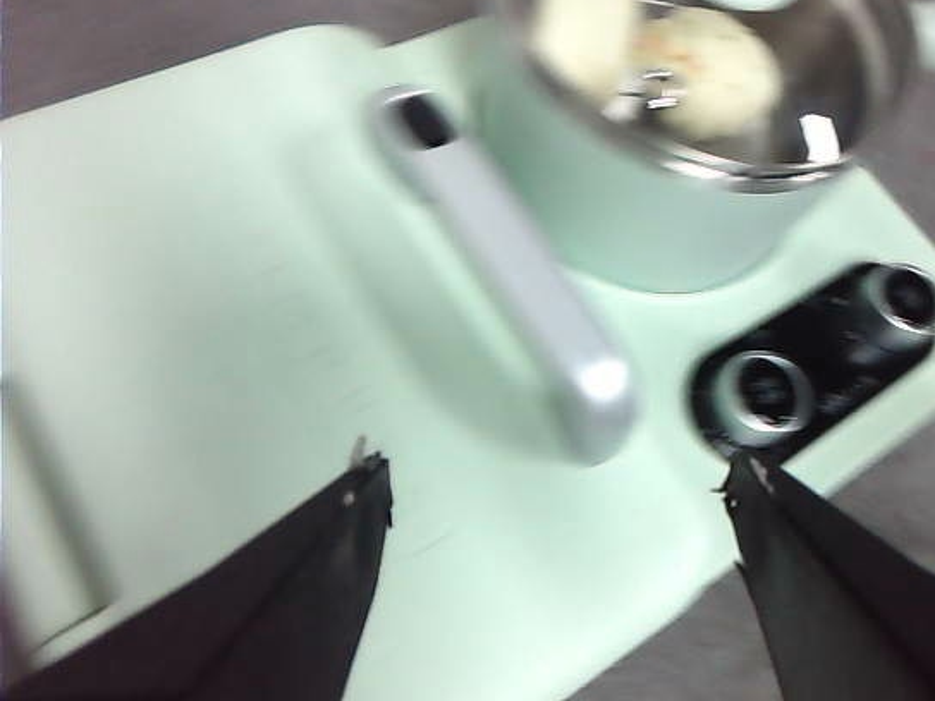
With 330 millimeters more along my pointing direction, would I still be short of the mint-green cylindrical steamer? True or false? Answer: false
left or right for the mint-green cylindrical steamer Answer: right
